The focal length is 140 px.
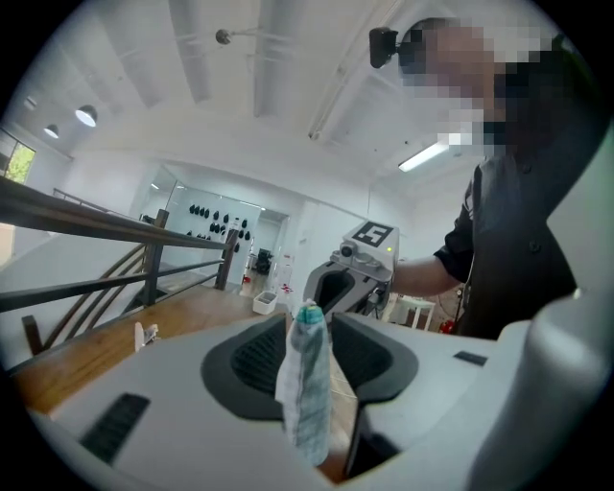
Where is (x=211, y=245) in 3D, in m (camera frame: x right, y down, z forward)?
(-0.932, 0.033, 1.243)

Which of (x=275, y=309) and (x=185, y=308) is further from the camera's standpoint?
(x=275, y=309)

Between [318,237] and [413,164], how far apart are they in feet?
6.546

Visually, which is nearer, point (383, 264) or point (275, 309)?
point (383, 264)

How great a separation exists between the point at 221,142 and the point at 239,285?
11.114 feet

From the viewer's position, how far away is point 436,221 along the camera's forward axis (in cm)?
244.2

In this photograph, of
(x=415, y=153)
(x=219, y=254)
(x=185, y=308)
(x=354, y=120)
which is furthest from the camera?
(x=219, y=254)

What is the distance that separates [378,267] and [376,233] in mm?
54

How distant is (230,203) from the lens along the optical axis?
149.45 inches

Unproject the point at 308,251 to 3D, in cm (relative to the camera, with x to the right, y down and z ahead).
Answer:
(1.4, 17.1, 242.0)

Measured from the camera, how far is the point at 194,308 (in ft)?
1.605

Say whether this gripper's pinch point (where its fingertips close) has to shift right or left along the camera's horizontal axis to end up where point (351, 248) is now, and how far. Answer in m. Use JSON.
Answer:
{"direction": "right", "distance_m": 0.058}

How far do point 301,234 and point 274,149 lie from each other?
186.8 cm

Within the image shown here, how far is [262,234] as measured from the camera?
6498mm

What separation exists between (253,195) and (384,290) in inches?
167.37

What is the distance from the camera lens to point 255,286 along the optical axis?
13.503 feet

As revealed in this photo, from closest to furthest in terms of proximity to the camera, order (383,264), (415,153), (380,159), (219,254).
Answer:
(383,264), (415,153), (380,159), (219,254)

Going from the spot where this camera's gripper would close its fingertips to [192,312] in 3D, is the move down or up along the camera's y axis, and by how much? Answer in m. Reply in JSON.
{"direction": "down", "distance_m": 0.232}

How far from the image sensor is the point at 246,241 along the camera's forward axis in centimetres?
385.4

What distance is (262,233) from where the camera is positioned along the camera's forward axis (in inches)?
255.85

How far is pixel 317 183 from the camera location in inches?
98.18

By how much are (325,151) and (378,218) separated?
5.691 ft

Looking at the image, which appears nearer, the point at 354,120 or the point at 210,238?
the point at 354,120

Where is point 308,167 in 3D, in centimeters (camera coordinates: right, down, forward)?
(1.5, -137.4, 247.4)

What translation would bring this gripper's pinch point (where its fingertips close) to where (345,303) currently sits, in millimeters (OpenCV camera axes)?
(36, 19, 46)

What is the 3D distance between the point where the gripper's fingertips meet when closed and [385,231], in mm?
164

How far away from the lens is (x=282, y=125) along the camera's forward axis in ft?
7.880
